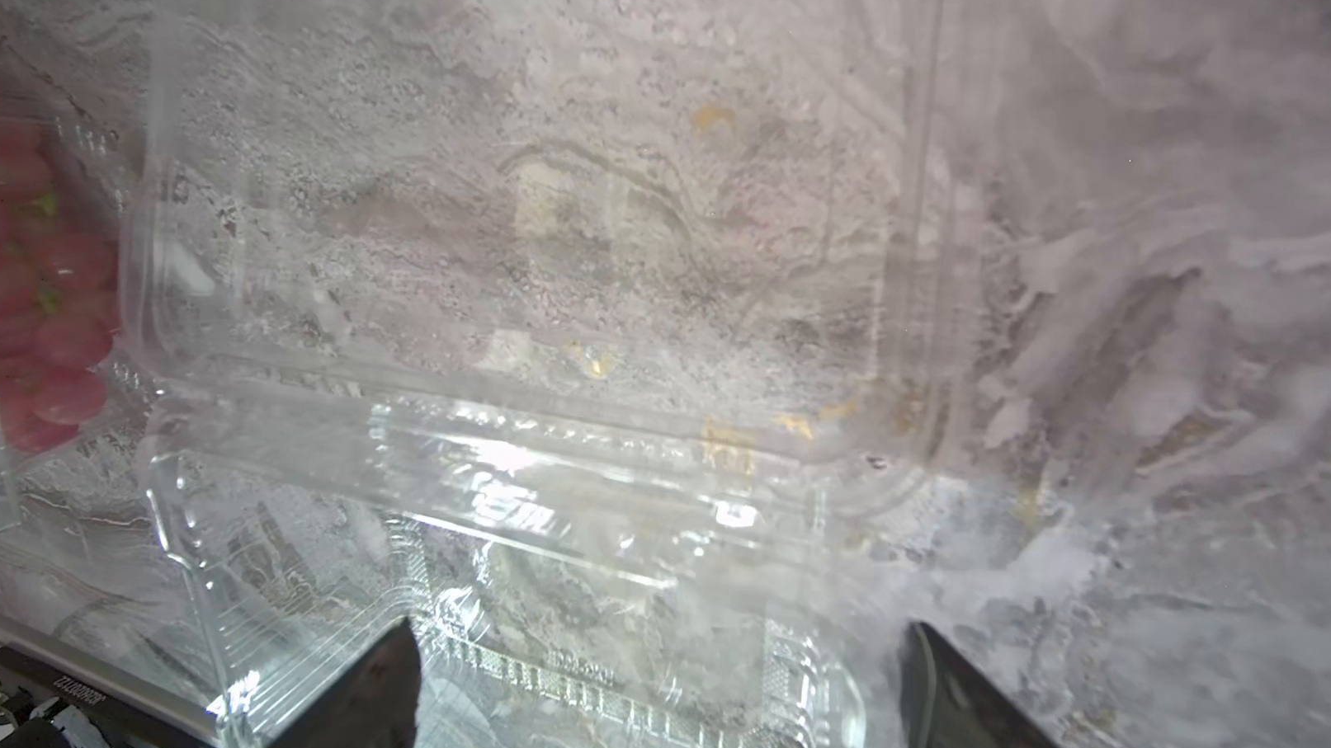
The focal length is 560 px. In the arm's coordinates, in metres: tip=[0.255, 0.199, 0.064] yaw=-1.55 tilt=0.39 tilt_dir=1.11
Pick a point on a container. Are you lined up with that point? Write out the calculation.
Container: at (536, 294)
Where the gripper would land: (725, 492)
Error right in the image: about -0.052 m
Error up in the image: about 0.045 m
Image right, in the arm's axes = (cos(yaw), sin(yaw)) = (cos(-1.55), sin(-1.55)) = (0.021, -1.000)
Image up, in the arm's axes = (-sin(yaw), cos(yaw)) = (1.000, 0.021)
Move = error right * image right + error up * image up = -0.052 * (0.021, -1.000) + 0.045 * (1.000, 0.021) = (0.044, 0.053) m
Goal = tip + move = (0.255, 0.199) + (0.044, 0.053) = (0.299, 0.252) m
Length of the move = sqrt(0.044^2 + 0.053^2) = 0.069 m
Lined up (within 0.02 m)? 0.069 >= 0.02, so no
